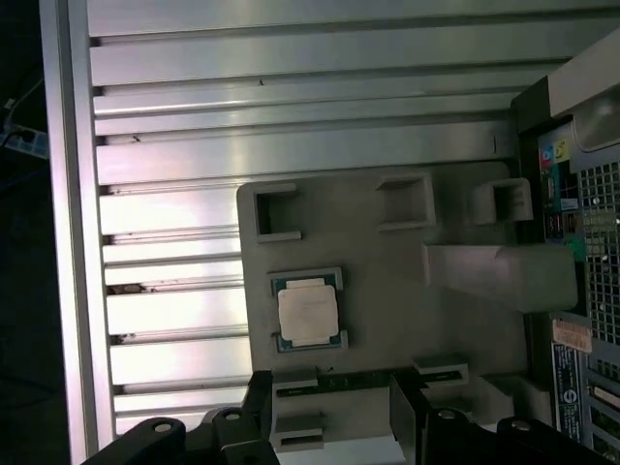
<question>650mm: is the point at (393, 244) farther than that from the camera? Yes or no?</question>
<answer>no</answer>
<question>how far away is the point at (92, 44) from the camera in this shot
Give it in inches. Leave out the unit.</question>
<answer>12.1</answer>
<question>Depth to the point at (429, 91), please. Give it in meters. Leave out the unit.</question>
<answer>0.309</answer>
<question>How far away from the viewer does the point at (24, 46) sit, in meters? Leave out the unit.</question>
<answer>1.091</answer>
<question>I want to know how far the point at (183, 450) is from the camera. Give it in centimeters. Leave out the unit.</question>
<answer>10.0</answer>
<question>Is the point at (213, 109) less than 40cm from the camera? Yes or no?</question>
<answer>yes</answer>
